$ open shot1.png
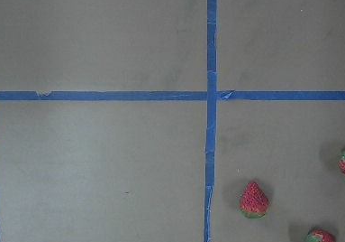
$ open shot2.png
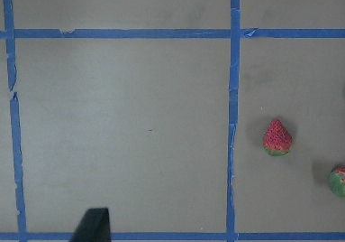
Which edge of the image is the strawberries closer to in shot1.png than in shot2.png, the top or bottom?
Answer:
bottom
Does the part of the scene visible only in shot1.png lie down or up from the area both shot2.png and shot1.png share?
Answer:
up
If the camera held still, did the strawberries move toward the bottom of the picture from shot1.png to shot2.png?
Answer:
no
